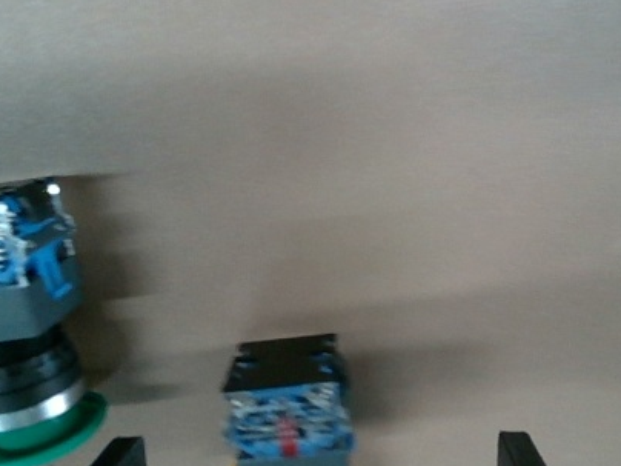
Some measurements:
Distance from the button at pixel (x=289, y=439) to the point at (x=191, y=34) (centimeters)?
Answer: Just about 11.7 centimeters.
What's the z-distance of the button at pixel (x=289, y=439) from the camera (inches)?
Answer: Approximately 6.9 inches.
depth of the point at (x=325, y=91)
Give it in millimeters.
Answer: Estimated at 167 millimeters.
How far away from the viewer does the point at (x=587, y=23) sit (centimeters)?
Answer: I'd estimate 15.6 centimeters.
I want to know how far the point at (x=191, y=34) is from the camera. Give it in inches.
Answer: It's roughly 6.5 inches from the lens.
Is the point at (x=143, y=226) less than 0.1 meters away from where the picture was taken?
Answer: no
